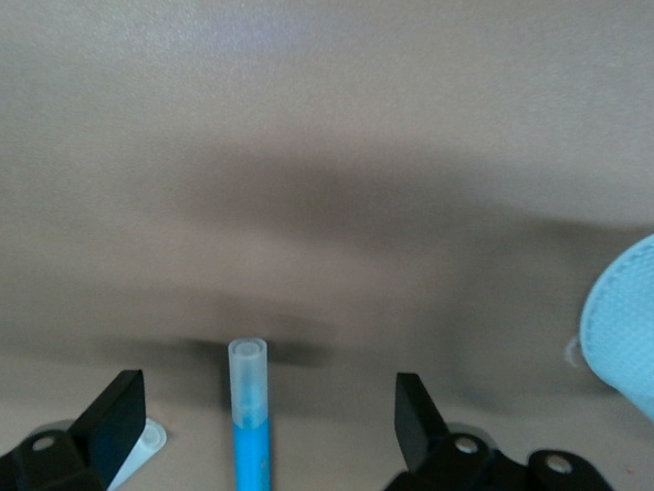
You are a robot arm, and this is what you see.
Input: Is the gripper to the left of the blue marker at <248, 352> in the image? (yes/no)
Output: no
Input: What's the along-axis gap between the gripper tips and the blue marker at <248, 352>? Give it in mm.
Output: 12 mm
